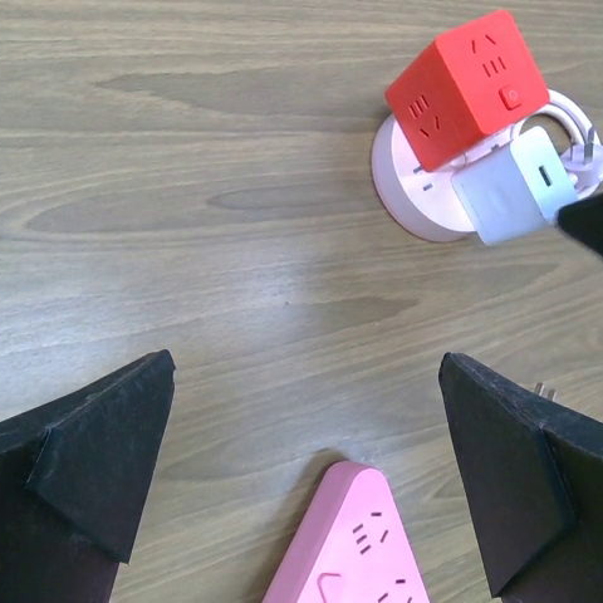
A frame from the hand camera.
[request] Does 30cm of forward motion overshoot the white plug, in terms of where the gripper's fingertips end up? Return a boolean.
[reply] true
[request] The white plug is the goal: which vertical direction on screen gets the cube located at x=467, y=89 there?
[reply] down
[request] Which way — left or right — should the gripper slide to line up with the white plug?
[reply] right
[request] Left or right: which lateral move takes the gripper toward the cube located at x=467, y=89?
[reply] right
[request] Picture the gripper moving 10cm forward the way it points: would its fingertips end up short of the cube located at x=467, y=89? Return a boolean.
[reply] true
